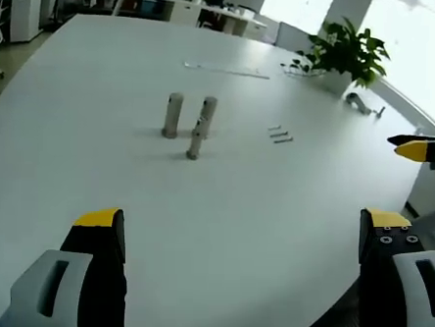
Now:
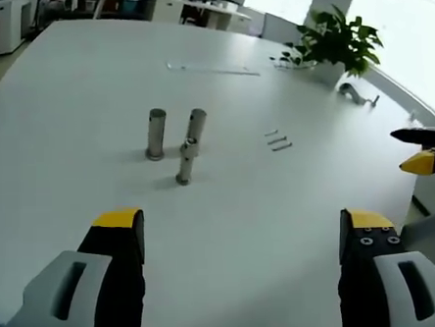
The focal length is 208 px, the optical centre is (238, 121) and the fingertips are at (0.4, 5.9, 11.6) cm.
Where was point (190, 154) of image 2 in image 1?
[200, 131]
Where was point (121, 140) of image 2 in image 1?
[140, 120]
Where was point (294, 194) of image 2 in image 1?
[291, 182]
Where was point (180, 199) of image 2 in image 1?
[189, 173]
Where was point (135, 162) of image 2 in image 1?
[151, 138]
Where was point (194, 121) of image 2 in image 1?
[206, 106]
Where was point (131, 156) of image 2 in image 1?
[147, 133]
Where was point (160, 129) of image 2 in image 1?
[176, 111]
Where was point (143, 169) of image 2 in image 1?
[158, 144]
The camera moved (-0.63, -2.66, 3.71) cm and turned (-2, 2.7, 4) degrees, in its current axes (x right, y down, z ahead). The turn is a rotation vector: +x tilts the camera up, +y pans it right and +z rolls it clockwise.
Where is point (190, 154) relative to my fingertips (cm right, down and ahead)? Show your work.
Match in image 1: (200, 131)
Lens distortion: small
Corrected for the turn = (200, 131) rotated by (2, -2.7, -4) degrees = (190, 127)
Shift in y = 127 − 154 = -27 px
Pixels from centre = 127 − 121 = 6 px
Depth = (focal length × move down − pixels from centre × move ahead) / shift = (208 × (-2.66) − 6 × 3.71) / (-27) = (-553.28 − 22.26) / (-27) = -575.54 / (-27) = 21.3 cm
Right of the camera = (x − centre x) × depth / focal length = (190 − 238) × 21.3 / 208 = -4.9 cm
Down from the camera = (y − centre y) × depth / focal length = (154 − 121) × 21.3 / 208 = 3.4 cm
Offset = (right, down, depth) − fingertips = (-4.9, 3.4, 21.3) − (0.4, 5.9, 11.6) = (-5.3, -2.5, 9.7) cm
Is that point where the fingertips would close? no
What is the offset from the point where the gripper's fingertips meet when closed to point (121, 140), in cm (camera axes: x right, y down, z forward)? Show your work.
Match in image 1: (140, 120)
Lens distortion: too large to triangulate
Depth by eye ≈ 25.1 cm
Right of the camera ≈ -15.9 cm
Down from the camera ≈ 2.6 cm
Offset = (right, down, depth) − fingertips = (-15.9, 2.6, 25.1) − (0.4, 5.9, 11.6) = (-16.3, -3.3, 13.5) cm
Is that point where the fingertips would close? no
